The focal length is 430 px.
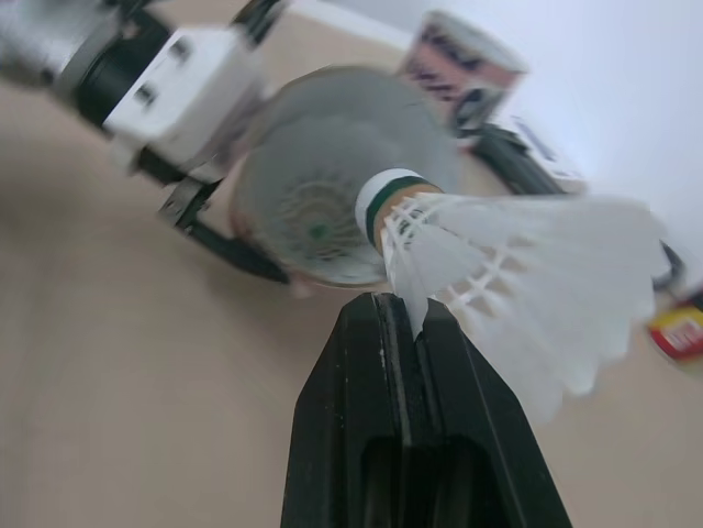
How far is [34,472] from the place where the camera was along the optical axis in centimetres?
15.2

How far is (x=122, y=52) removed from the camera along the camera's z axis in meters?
0.175

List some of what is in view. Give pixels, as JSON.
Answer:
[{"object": "feather skirt", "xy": [527, 276]}]

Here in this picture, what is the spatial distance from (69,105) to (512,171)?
1.472 feet

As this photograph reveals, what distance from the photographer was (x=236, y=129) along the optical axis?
0.522 ft

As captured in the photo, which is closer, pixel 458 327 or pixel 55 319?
pixel 458 327

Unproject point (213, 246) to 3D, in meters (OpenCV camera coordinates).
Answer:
(-0.064, -0.009, 0.206)

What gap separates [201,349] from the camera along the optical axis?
0.686 feet

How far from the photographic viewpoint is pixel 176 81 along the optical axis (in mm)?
144

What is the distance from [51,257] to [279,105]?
0.140 metres

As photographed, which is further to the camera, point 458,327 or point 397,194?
point 397,194

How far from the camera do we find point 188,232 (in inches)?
7.95

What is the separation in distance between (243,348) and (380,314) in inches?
6.20

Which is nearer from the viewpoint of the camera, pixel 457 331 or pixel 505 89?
pixel 457 331

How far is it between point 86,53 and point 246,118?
7.3 centimetres

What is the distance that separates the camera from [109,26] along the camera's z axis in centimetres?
17.3

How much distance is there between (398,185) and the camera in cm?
12.8

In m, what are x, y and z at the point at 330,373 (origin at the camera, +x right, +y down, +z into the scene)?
(-0.003, 0.017, 0.068)
